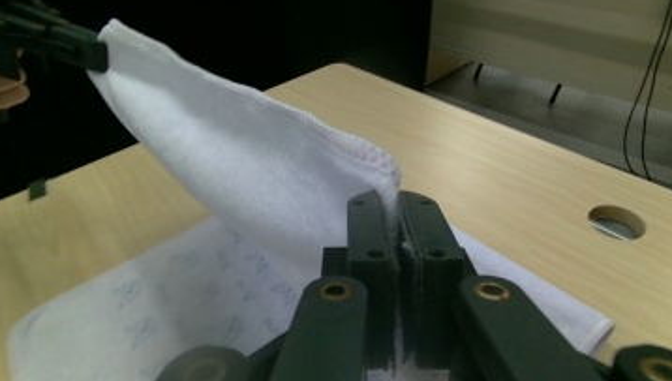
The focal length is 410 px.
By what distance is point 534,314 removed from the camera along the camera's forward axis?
0.061 metres

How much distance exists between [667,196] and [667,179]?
1.193 m

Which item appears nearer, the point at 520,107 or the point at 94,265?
the point at 94,265

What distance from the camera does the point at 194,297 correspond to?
384 millimetres

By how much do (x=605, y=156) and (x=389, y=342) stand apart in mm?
1718

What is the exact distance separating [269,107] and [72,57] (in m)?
0.247

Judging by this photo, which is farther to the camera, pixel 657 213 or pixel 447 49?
pixel 447 49

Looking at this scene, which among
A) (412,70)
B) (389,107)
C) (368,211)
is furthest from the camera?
(412,70)

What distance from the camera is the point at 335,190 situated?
0.130 m

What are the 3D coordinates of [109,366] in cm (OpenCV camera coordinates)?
(-18.7, 14.6, 34.0)

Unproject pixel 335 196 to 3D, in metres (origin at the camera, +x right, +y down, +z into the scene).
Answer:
(0.000, 0.002, 0.129)

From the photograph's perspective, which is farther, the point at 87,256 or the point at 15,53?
the point at 87,256

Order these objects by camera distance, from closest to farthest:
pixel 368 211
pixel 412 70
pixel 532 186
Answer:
pixel 368 211
pixel 532 186
pixel 412 70

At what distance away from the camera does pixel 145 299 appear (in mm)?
391

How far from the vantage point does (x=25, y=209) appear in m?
0.531

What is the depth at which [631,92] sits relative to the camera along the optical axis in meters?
1.293

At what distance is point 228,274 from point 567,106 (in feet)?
6.025

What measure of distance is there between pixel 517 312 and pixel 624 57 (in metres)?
1.555

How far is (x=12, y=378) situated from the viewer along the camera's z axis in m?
0.343

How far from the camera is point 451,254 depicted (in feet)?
0.248

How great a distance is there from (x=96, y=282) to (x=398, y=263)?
421mm

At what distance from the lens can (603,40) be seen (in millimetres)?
1279

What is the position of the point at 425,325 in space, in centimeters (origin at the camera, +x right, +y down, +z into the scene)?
(1.7, 2.5, 7.6)
